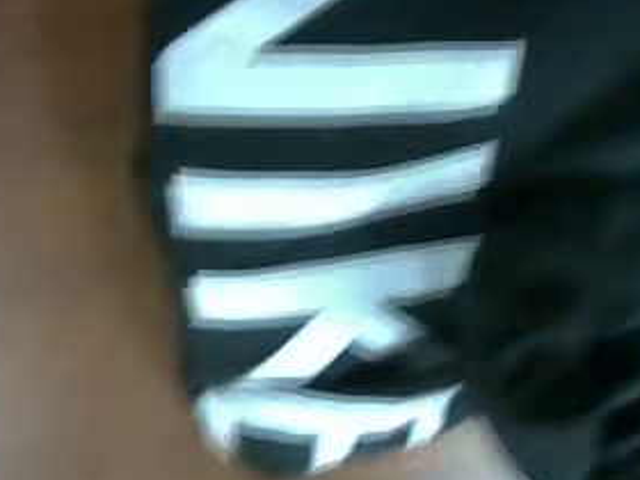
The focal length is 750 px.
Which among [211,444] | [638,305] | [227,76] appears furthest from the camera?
[211,444]

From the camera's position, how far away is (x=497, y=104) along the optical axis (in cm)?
21.8

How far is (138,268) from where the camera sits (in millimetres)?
243

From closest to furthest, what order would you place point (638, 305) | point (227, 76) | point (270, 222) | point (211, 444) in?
point (227, 76)
point (270, 222)
point (638, 305)
point (211, 444)

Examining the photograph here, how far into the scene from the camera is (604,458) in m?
0.27

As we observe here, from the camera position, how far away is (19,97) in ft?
0.70

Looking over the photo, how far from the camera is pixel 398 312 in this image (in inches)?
9.77

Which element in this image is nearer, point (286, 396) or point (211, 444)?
point (286, 396)

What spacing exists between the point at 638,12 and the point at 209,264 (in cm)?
14.5

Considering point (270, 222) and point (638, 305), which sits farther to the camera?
point (638, 305)

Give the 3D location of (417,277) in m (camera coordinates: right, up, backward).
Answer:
(0.032, -0.013, -0.243)

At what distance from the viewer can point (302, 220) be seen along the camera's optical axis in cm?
22.3

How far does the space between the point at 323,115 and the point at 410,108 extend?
2.5 cm

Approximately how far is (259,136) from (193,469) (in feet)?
0.48

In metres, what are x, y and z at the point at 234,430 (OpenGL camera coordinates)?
(-0.030, -0.068, -0.260)

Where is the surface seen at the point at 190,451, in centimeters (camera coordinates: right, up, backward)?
(-5.0, -8.1, -28.0)

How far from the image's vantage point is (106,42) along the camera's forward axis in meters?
0.21

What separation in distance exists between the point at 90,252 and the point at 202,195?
5.0cm

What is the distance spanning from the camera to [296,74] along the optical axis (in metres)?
0.20

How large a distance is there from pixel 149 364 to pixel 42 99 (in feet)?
0.32

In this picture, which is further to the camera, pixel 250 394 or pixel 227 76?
pixel 250 394

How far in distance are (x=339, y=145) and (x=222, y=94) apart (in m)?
0.04

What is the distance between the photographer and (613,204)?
23.9 centimetres
